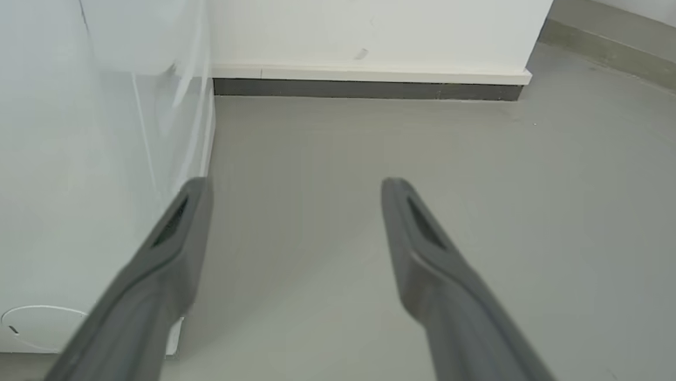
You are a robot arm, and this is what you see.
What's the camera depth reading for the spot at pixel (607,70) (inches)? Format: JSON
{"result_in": 46.7}

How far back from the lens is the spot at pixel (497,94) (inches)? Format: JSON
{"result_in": 39.7}

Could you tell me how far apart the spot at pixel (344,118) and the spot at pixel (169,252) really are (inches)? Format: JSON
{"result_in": 33.4}

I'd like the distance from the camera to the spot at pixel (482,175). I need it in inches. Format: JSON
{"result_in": 32.5}

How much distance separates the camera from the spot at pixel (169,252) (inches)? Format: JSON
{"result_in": 3.3}

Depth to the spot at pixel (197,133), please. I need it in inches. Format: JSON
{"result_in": 24.0}

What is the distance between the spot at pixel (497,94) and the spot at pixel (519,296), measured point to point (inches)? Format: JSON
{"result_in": 20.8}

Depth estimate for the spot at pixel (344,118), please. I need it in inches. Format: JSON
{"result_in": 36.0}

